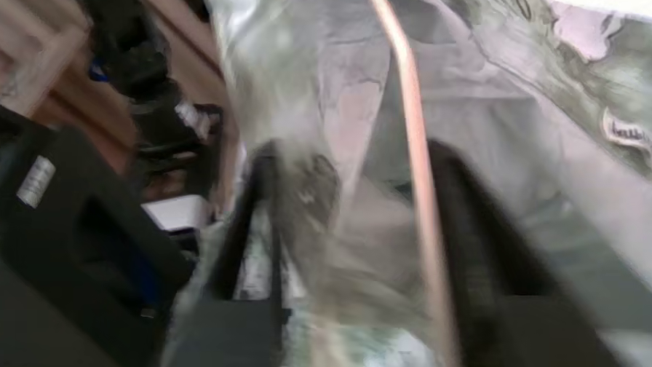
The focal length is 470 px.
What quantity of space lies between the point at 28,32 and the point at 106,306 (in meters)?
1.431

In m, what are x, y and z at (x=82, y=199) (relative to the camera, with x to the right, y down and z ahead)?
(-0.191, 0.013, 0.360)

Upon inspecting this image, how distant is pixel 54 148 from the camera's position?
341 millimetres

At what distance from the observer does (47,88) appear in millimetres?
1306

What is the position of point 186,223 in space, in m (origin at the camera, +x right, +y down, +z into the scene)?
(-0.172, 0.049, 0.570)

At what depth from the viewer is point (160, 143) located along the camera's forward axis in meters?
0.692

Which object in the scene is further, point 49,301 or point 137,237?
point 137,237

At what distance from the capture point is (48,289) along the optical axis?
31.0cm

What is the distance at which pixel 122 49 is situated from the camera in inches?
23.09

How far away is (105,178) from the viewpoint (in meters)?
0.391

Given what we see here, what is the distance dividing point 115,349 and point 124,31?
1.274ft

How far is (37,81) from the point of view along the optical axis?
1.287 m

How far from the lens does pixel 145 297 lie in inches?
18.03

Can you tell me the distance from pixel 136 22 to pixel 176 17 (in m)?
1.036

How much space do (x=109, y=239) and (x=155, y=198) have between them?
0.745 feet

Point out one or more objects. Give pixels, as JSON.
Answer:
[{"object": "hanger wire", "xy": [418, 199]}]

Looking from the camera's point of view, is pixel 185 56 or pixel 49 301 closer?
pixel 49 301
